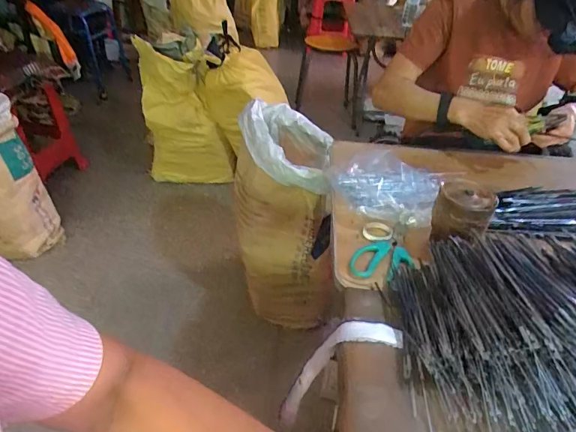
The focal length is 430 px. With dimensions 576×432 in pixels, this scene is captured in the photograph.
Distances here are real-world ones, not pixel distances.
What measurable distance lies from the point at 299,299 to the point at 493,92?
742 mm

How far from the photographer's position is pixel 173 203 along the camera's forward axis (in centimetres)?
177.3

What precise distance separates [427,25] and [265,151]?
0.507 m

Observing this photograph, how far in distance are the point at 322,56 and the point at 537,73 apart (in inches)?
60.95

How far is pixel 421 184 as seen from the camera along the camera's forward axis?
0.830m

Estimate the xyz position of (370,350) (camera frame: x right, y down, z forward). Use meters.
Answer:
(0.103, 0.169, 0.542)

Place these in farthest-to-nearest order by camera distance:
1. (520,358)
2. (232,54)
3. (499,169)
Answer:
(232,54) > (499,169) > (520,358)

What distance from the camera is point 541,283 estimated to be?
51.0 centimetres

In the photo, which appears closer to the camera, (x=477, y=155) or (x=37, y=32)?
(x=477, y=155)

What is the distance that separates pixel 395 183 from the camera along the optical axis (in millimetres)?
829

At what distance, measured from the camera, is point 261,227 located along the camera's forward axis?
47.13 inches

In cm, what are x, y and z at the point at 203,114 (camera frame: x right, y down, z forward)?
(-32.2, -38.8, 165.0)

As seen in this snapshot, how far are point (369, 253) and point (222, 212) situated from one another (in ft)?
3.552

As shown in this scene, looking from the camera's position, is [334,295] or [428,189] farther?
[334,295]

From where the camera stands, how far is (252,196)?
1158mm

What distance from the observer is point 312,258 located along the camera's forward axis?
3.834 ft

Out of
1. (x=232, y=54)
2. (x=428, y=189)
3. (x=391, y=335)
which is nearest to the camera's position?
(x=391, y=335)

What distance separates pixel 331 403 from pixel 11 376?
3.197 ft

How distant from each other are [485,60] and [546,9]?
0.153m

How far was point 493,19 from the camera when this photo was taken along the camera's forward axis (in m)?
1.031

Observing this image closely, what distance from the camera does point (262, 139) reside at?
1128 millimetres

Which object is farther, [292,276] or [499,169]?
[292,276]

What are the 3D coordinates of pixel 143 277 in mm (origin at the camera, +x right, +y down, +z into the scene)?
(-502, 212, 1502)
